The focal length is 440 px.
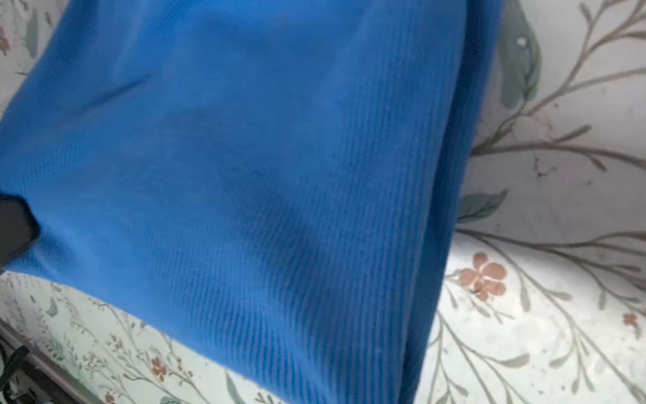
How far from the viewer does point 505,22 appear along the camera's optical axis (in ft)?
0.382

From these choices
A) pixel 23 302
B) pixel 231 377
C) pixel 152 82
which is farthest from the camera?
pixel 23 302

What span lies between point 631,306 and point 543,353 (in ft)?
0.099

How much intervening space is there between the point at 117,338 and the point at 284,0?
26.5 centimetres

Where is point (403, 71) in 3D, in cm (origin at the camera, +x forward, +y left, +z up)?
(11.3, -2.2, 3.2)

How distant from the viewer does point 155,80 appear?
17.3cm

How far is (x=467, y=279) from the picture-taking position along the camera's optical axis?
13.9 cm

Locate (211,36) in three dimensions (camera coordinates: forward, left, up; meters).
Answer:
(0.162, 0.037, 0.054)

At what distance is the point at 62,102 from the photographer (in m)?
0.199

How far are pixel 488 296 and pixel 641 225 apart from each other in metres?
0.049

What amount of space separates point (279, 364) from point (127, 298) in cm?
6.3

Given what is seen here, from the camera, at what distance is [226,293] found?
0.403 feet

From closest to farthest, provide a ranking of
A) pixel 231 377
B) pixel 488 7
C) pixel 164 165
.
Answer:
pixel 488 7 → pixel 164 165 → pixel 231 377

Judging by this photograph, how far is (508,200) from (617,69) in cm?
4.3

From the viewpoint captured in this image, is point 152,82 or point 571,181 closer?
point 571,181

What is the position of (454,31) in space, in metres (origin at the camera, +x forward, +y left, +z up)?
(0.113, -0.036, 0.042)

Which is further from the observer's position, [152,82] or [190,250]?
[152,82]

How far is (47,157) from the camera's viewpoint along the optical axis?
0.183m

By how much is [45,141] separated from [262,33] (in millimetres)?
98

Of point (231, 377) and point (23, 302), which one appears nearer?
point (231, 377)

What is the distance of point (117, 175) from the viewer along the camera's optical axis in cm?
15.4

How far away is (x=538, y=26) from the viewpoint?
111 millimetres

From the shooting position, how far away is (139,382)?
31.8 centimetres
